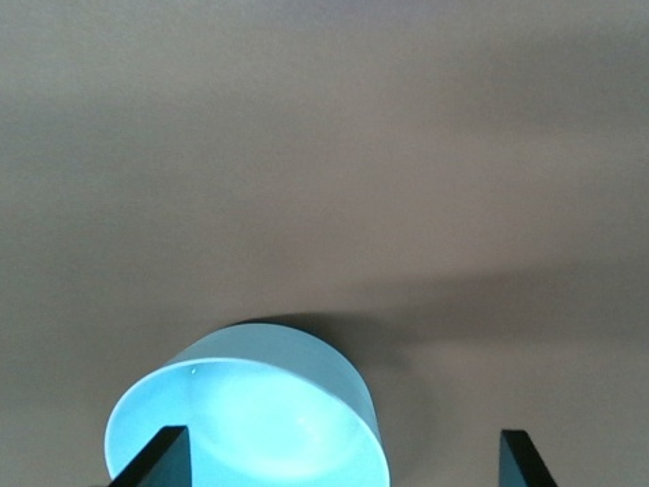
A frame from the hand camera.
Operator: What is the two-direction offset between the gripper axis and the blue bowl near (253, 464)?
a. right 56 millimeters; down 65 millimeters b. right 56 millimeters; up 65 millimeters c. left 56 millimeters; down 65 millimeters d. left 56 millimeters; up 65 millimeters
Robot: c
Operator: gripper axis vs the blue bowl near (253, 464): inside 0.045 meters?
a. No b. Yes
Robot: a
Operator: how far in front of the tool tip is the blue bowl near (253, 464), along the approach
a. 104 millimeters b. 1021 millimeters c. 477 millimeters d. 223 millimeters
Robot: a
